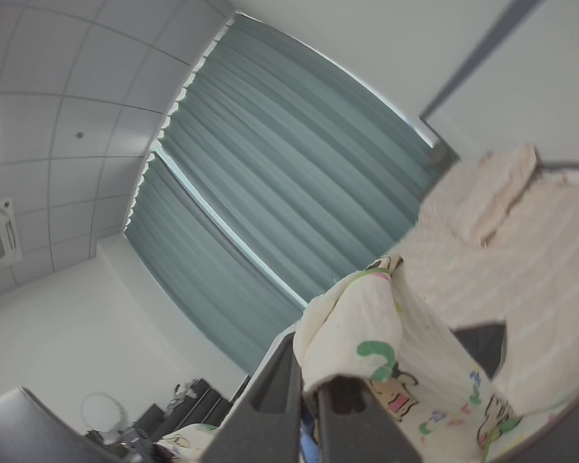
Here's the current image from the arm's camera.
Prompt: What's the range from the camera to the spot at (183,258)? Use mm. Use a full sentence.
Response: Along the camera's viewing axis, the spot at (183,258) is 2374 millimeters out.

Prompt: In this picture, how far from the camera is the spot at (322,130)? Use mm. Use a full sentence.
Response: The estimated depth of the spot at (322,130) from the camera is 1520 millimeters.

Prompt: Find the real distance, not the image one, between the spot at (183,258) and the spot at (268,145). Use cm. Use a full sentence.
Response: The spot at (183,258) and the spot at (268,145) are 167.7 centimeters apart.

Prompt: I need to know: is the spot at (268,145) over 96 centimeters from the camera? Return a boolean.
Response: True

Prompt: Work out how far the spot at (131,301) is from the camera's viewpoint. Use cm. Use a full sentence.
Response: Looking through the camera, the spot at (131,301) is about 232.5 centimeters away.

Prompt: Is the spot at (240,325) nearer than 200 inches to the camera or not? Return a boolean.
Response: True

